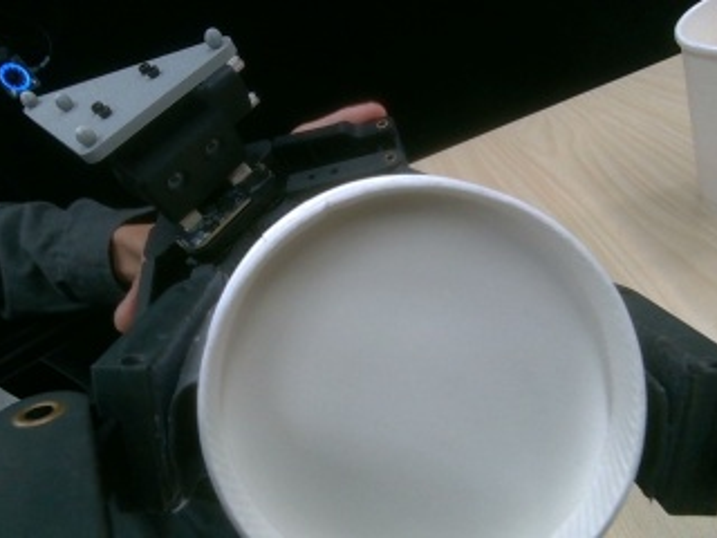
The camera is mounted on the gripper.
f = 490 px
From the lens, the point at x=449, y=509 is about 2.8 inches away.
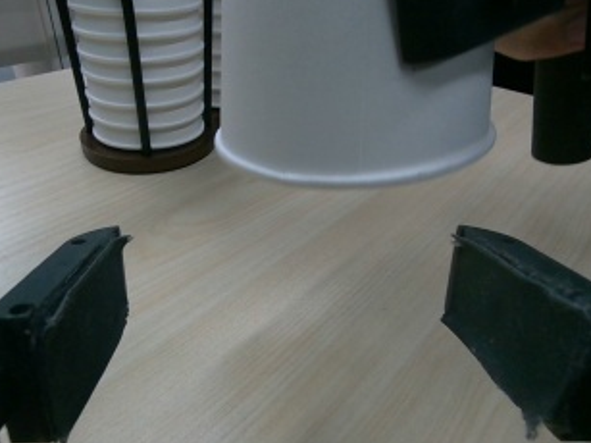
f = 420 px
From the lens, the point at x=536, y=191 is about 12.5 inches away.
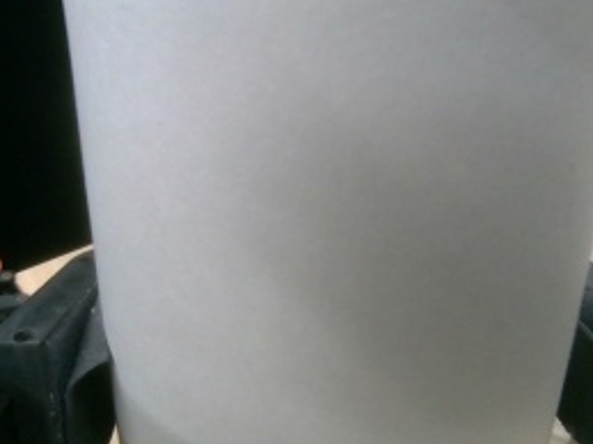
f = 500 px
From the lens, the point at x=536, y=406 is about 2.6 inches away.
